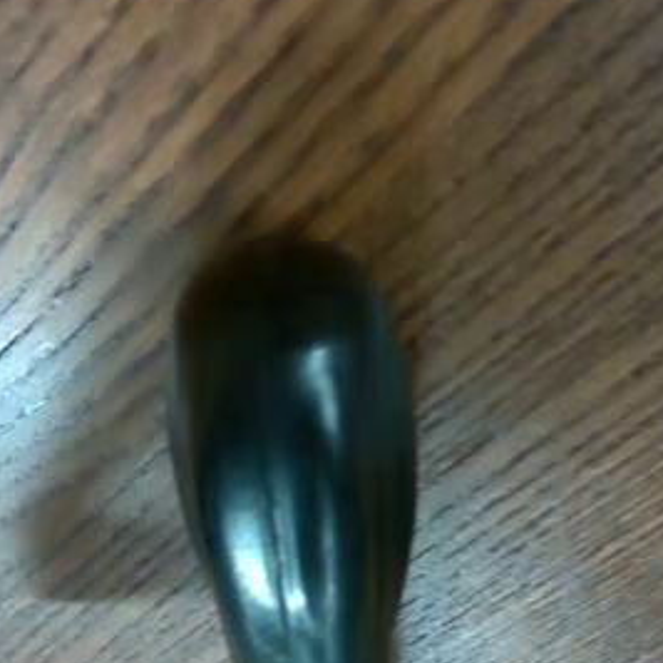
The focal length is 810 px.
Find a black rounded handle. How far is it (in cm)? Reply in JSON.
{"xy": [291, 386], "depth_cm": 7.1}
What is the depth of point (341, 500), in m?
0.074
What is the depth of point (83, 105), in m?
0.078
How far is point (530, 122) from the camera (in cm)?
7.3
